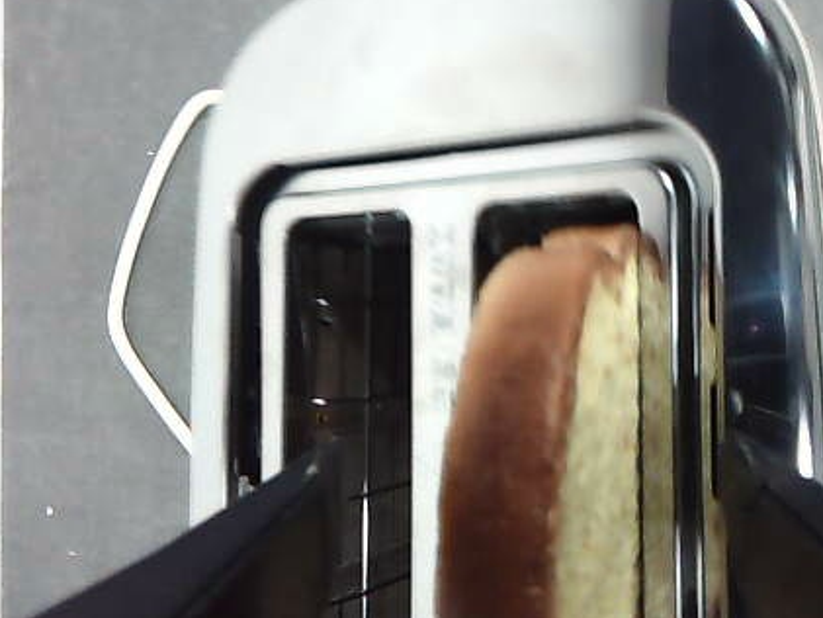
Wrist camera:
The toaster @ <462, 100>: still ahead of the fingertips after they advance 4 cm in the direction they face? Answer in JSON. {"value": true}
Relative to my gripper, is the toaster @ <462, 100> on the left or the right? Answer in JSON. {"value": "left"}
